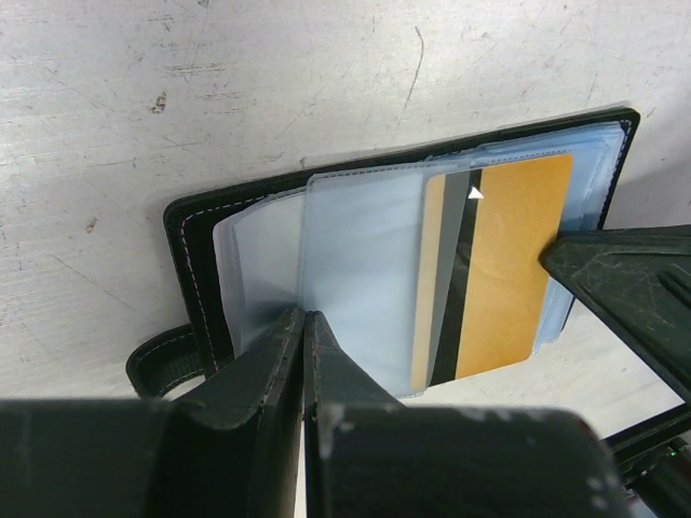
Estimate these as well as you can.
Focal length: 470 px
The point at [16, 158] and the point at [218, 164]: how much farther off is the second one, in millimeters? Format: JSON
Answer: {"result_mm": 20}
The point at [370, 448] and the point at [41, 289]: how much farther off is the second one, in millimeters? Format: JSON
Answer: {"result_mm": 81}
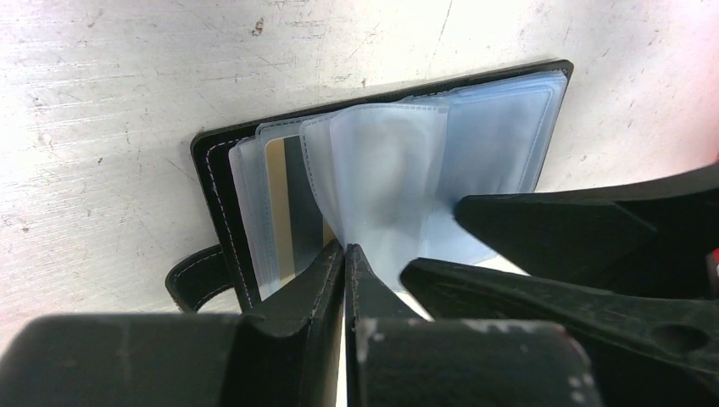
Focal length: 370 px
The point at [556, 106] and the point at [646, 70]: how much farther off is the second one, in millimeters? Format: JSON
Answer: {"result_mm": 34}
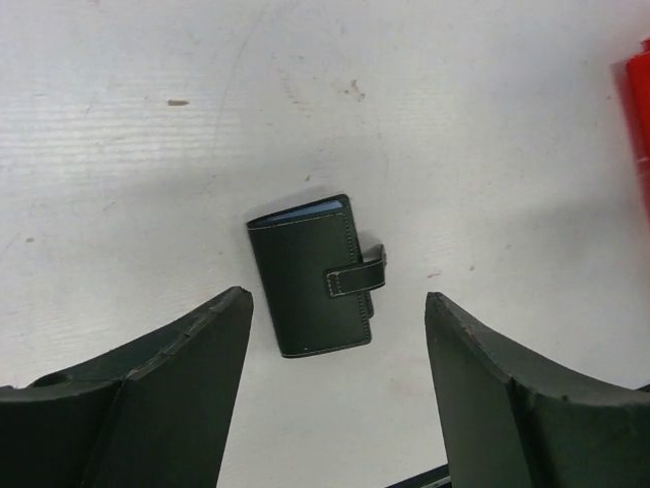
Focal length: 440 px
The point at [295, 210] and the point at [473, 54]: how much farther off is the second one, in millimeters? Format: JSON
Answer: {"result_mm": 52}
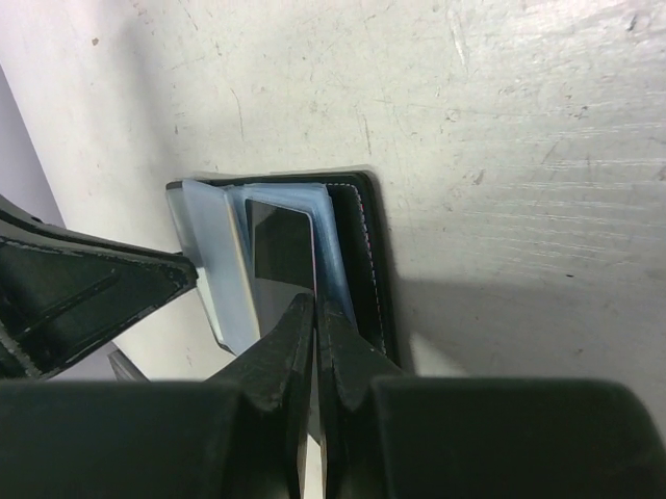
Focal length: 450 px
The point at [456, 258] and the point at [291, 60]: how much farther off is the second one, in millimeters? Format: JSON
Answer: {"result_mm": 21}
